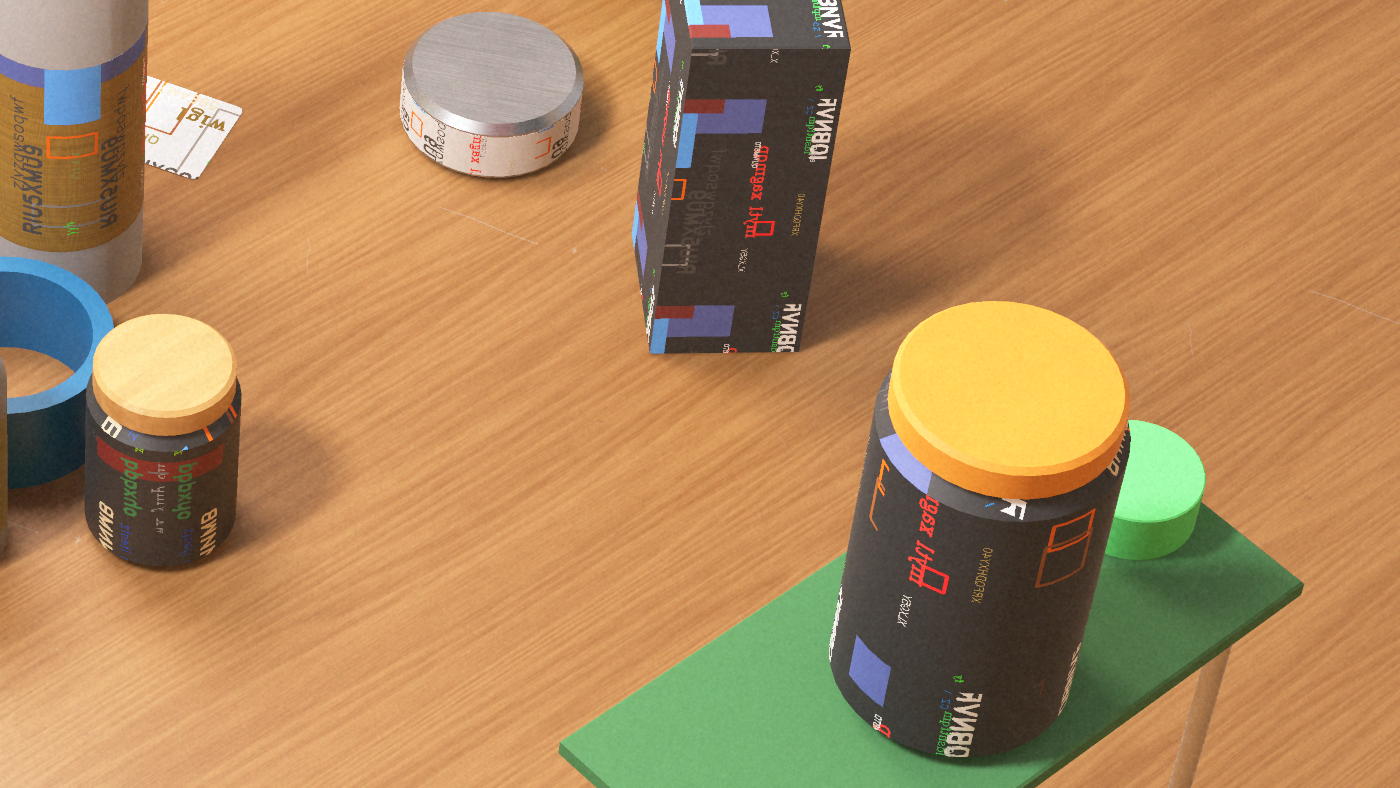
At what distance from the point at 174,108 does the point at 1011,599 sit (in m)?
0.800

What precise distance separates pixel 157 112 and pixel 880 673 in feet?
2.467

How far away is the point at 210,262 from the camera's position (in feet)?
7.031

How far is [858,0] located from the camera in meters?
2.313

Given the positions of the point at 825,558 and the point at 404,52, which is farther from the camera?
the point at 404,52

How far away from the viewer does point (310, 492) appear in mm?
2053

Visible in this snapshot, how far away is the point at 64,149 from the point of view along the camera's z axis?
6.680ft

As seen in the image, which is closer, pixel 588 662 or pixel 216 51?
pixel 588 662

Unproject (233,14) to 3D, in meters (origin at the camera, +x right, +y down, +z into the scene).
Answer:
(-0.224, -0.183, 2.259)

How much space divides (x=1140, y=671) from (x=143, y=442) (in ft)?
1.693

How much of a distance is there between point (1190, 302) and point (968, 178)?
0.125 metres

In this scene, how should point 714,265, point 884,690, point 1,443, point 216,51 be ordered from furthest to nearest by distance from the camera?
point 216,51 > point 714,265 > point 1,443 > point 884,690

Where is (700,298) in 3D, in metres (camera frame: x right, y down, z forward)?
(0.000, -0.043, 2.109)

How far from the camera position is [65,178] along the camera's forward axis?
6.722ft

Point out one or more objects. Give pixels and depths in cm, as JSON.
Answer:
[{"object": "can", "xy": [491, 94], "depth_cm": 218.8}]

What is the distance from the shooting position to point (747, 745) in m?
1.577

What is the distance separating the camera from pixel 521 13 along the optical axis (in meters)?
2.281

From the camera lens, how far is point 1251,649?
2.048 metres
